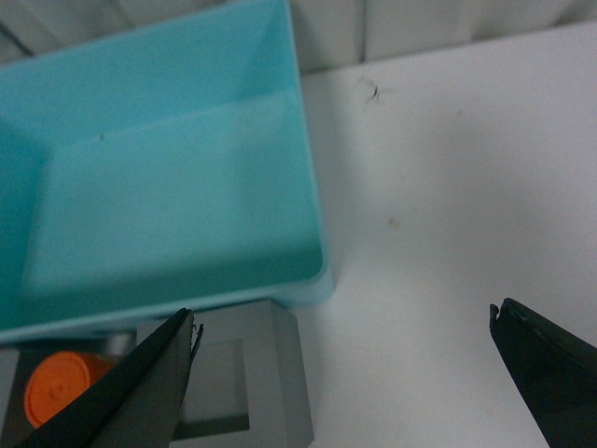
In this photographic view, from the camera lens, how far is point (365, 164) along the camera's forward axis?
34.5cm

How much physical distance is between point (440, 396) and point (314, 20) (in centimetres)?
32.3

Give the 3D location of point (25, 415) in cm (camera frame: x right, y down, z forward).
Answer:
(-18.5, 12.7, 24.9)

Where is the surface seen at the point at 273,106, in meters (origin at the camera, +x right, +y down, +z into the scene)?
(-0.026, -0.126, 0.384)

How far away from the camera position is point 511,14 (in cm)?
34.1

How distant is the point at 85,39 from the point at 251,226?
22.1 cm

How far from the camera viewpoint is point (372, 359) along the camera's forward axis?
0.28 m

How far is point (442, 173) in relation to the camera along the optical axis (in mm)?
328

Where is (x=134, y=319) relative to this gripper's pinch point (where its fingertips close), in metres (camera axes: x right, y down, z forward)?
(-0.111, 0.035, 0.132)

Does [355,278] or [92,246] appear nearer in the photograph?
[355,278]

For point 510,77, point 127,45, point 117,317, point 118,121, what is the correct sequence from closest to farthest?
point 117,317, point 127,45, point 510,77, point 118,121

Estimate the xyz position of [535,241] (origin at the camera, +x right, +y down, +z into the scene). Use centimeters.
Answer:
(18.9, 1.0, 29.4)

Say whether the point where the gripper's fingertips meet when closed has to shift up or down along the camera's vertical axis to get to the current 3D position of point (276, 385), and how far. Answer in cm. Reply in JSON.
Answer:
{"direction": "down", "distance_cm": 6.7}

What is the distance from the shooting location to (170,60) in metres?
0.33

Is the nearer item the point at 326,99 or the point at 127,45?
the point at 127,45

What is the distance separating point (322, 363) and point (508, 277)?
0.16 meters

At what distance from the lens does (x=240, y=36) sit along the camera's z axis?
12.52 inches

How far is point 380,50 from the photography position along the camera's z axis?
365 millimetres

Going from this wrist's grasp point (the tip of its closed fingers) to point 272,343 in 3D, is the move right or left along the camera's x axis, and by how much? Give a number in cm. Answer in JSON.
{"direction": "left", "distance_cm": 2.4}

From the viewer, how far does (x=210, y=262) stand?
332 millimetres

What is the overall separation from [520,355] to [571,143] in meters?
0.31

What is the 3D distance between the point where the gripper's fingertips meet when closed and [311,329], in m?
0.21

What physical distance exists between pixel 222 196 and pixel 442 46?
0.26 meters

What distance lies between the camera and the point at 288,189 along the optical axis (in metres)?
0.34

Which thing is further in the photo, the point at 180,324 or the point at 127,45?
the point at 127,45

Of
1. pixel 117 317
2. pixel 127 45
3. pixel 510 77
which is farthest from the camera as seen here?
pixel 510 77

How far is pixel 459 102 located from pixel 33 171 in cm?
44.6
